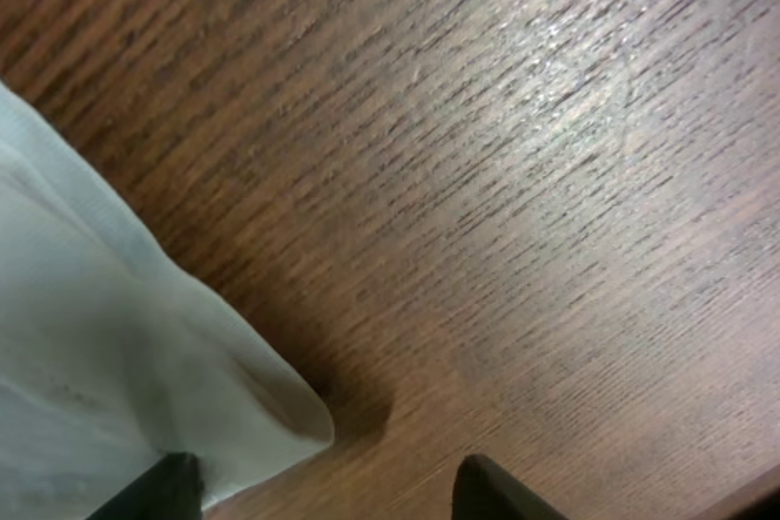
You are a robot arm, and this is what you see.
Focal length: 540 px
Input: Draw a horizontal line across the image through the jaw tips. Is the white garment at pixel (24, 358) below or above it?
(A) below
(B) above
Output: (B)
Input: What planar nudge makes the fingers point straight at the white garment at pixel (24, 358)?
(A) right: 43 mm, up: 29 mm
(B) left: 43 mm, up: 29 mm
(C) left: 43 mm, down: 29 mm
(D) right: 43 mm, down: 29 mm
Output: (B)
